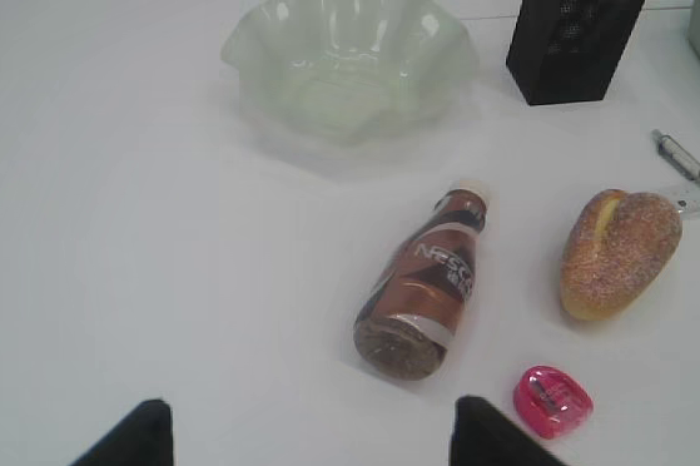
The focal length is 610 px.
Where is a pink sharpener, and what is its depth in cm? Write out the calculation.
Position in the image: (551, 401)
Edge pixels: (527, 423), (571, 379)
Size in the image = sqrt((571 - 527)**2 + (423 - 379)**2) = 62 px
Actual size ~ 3.8 cm
Distance from the camera = focal length * actual size / size in the image = 610 * 3.8 / 62 = 37.4 cm
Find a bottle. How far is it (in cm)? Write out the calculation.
Position in the image: (406, 325)
Edge pixels: (394, 258), (469, 296)
Size in the image = sqrt((469 - 394)**2 + (296 - 258)**2) = 84 px
Actual size ~ 5.2 cm
Distance from the camera = focal length * actual size / size in the image = 610 * 5.2 / 84 = 37.8 cm
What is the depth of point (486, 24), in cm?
65.5
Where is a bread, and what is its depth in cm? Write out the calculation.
Position in the image: (626, 234)
Edge pixels: (572, 315), (652, 194)
Size in the image = sqrt((652 - 572)**2 + (315 - 194)**2) = 145 px
Actual size ~ 9.6 cm
Distance from the camera = focal length * actual size / size in the image = 610 * 9.6 / 145 = 40.4 cm
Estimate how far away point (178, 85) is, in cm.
59.4
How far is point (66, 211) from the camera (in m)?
0.49
